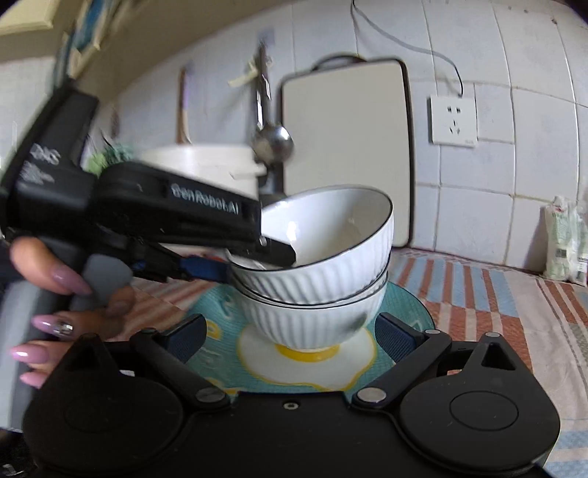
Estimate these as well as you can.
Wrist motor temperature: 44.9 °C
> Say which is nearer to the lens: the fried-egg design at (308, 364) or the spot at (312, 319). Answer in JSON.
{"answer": "spot at (312, 319)"}
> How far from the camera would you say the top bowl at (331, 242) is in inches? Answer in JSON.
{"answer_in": 8.7}
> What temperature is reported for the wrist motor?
44.9 °C
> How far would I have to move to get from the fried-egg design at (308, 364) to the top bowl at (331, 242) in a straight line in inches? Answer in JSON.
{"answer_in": 3.9}
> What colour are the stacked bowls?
The stacked bowls are white.
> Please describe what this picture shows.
The picture shows a stack of ribbed bowls on a plate, with dark gripper jaws in the foreground, a hand holding a black-handled device at the left, and a tiled wall behind.
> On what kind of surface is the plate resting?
The plate is resting on a surface covered with a striped cloth.
